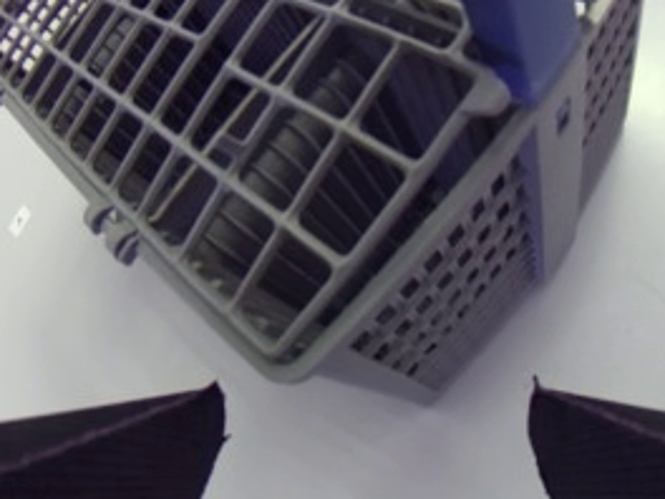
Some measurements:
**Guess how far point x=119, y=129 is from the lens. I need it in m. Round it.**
0.14

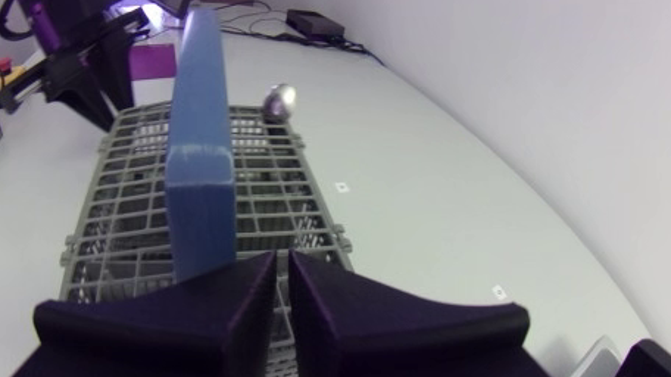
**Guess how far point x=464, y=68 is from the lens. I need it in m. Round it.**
0.66

